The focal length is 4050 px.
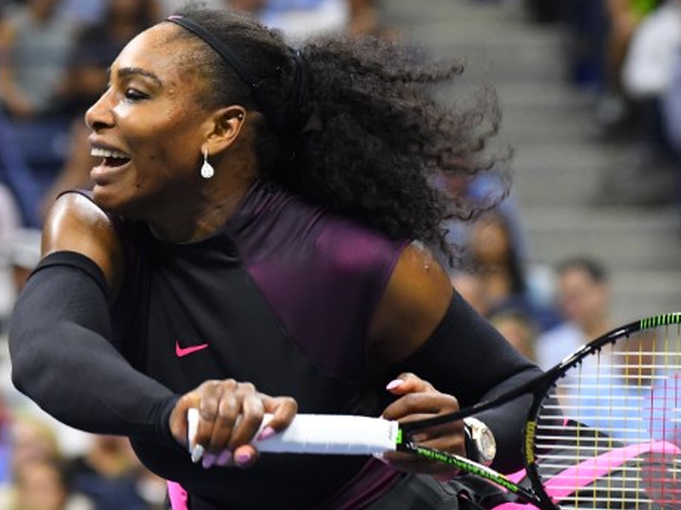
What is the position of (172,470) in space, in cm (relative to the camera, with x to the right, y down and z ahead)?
(-26, 34, 632)

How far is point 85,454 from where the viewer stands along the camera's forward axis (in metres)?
14.5

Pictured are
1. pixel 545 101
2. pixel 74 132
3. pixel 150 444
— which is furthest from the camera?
pixel 545 101

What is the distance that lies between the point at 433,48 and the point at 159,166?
1557 cm

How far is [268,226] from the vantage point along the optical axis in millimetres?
6406

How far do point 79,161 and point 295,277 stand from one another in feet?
37.0

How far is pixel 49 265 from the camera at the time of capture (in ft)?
20.3

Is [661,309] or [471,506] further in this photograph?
[661,309]

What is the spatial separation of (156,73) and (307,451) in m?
0.86

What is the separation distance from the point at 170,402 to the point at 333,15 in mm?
14582

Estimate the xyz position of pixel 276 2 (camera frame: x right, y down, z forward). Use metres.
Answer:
(-0.33, -1.28, 20.47)

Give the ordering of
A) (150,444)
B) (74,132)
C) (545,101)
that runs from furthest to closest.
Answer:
(545,101), (74,132), (150,444)

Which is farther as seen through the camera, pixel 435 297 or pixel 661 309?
pixel 661 309

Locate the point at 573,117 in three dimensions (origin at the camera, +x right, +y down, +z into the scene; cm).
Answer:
(124, -73, 2151)

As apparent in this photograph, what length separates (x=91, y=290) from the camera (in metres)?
6.12

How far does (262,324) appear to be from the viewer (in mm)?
6303

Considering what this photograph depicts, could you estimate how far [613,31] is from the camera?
20.6 meters

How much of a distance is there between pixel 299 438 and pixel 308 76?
1125mm

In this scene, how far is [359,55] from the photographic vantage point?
669cm

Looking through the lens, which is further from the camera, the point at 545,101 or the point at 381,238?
the point at 545,101

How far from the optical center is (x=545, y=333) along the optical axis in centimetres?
1609

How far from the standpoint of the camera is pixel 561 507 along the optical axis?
21.4 ft

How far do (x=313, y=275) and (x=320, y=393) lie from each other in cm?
19
